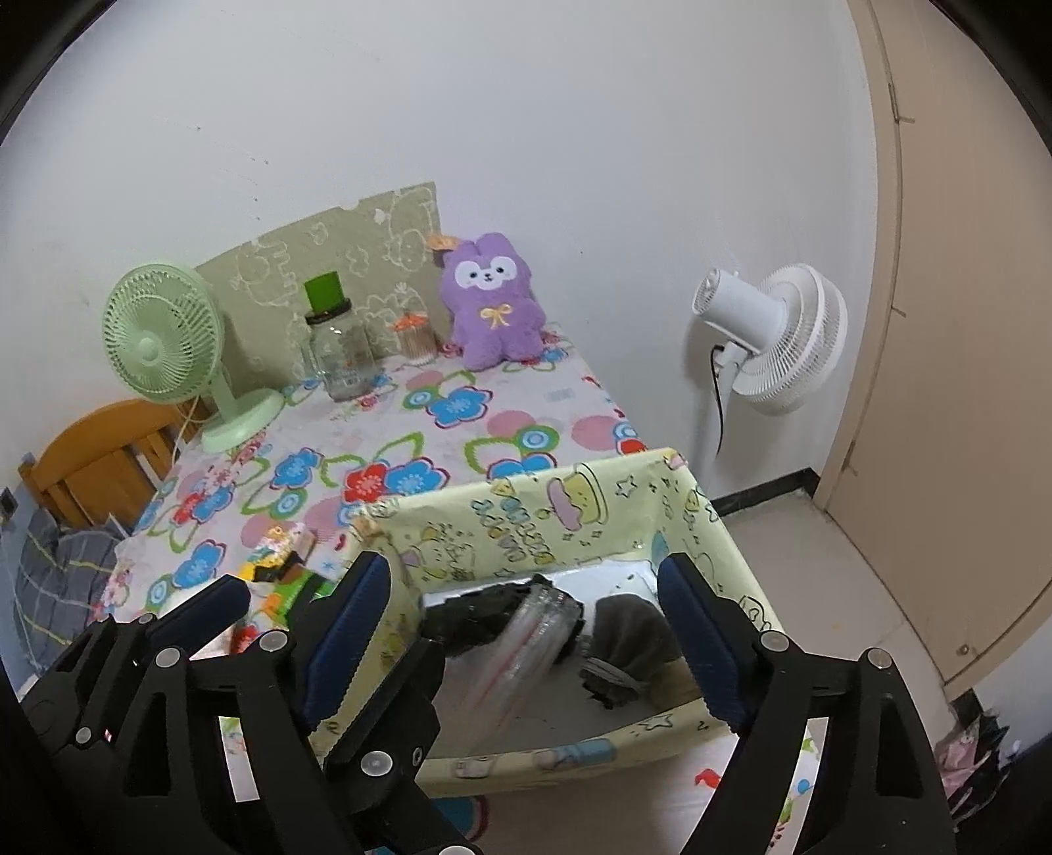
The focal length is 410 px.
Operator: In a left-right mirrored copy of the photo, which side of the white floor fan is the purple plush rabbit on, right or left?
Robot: right
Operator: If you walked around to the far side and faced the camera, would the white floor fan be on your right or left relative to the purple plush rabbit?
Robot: left
